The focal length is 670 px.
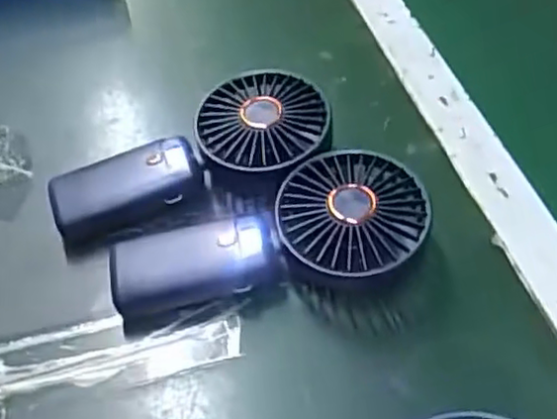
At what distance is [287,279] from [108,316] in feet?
0.346

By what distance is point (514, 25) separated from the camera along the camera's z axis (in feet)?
3.712

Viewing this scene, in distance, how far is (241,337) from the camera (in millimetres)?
382

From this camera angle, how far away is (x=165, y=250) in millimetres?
388

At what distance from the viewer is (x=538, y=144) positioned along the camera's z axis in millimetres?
1288

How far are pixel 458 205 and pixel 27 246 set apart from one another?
0.275m

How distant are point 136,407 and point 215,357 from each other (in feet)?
0.159

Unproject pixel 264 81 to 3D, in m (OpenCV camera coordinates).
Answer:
(-0.009, -0.088, 0.453)

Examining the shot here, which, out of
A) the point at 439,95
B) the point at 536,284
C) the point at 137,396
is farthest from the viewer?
the point at 439,95

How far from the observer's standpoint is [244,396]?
36.8 centimetres

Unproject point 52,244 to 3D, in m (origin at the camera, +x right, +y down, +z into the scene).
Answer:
(-0.141, 0.021, 0.418)

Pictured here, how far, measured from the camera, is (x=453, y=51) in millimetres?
1147

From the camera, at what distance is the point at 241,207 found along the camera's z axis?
1.288 feet

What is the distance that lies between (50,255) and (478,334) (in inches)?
10.20

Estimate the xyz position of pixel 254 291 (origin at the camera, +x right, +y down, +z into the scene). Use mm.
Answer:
(-14, 47, 389)

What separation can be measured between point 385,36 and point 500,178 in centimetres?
16.7

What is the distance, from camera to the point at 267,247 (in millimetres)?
387

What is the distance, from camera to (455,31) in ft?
3.663

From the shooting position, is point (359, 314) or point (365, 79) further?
point (365, 79)

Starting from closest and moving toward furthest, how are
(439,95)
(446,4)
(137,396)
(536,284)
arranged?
(137,396), (536,284), (439,95), (446,4)

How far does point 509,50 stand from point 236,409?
3.238ft

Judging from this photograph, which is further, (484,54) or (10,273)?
(484,54)

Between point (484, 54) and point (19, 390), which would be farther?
point (484, 54)
